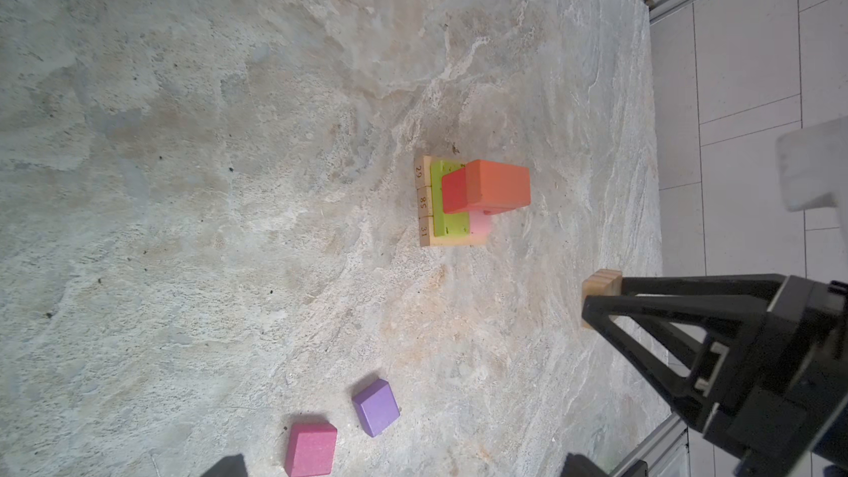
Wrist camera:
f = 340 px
Please say which is farther from the gripper's fingertips: the orange block at x=489, y=187 or the purple cube at x=375, y=403.

the orange block

Which 3D move takes the purple cube at x=375, y=403 to the magenta cube at x=311, y=445, stated as camera left/right, up/down and forward/back distances? [centimetres]

left 4.2 centimeters / down 1.7 centimeters / back 3.1 centimeters

